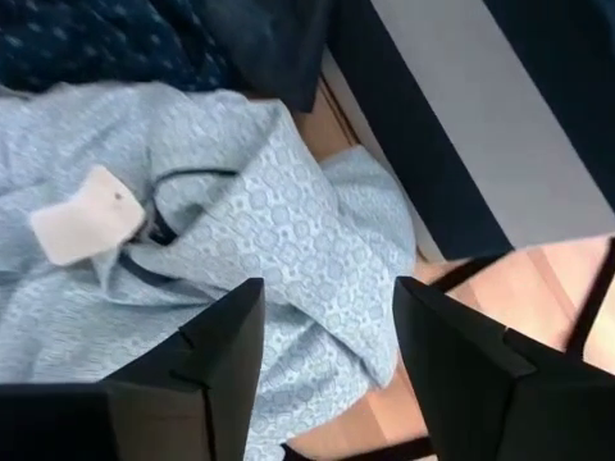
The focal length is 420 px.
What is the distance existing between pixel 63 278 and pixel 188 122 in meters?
0.094

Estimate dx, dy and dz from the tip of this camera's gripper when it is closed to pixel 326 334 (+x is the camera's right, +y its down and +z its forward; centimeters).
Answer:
(0.0, 3.1, 8.7)

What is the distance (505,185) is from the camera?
245 mm

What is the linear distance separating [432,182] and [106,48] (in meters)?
0.225

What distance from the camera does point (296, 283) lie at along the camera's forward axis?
0.559 feet

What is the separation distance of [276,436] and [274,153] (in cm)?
12.7

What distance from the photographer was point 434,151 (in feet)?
0.929

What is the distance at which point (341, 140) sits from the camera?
1.153 feet

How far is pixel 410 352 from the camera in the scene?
95mm

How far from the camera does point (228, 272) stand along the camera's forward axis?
6.49 inches

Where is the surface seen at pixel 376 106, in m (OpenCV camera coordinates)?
(0.052, -0.094, 0.317)

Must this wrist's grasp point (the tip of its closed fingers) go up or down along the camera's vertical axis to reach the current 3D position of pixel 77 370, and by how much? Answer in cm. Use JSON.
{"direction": "down", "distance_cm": 4.1}

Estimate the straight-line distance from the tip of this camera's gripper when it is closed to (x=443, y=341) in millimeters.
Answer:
35

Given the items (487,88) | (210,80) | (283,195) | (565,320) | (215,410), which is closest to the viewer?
(215,410)

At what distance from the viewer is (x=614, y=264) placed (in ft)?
1.383

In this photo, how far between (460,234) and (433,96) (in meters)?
0.096

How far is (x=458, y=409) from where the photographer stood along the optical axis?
7.4 centimetres

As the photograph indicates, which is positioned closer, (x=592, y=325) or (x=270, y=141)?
(x=270, y=141)

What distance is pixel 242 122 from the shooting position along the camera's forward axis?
7.47 inches

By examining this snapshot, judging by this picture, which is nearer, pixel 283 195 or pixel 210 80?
pixel 283 195

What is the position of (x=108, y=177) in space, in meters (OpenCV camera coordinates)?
(-0.092, -0.025, 0.189)

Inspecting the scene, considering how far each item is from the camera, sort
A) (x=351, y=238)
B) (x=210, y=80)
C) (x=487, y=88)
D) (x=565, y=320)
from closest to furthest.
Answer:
(x=351, y=238) → (x=487, y=88) → (x=210, y=80) → (x=565, y=320)

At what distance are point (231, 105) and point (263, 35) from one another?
126mm

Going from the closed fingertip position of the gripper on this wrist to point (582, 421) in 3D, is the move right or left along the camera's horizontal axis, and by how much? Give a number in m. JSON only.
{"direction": "right", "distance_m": 0.022}

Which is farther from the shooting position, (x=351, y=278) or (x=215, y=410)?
(x=351, y=278)

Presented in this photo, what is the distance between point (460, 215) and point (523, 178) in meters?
0.058

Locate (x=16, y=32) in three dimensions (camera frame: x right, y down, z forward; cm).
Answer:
(-15.0, -10.2, 20.9)
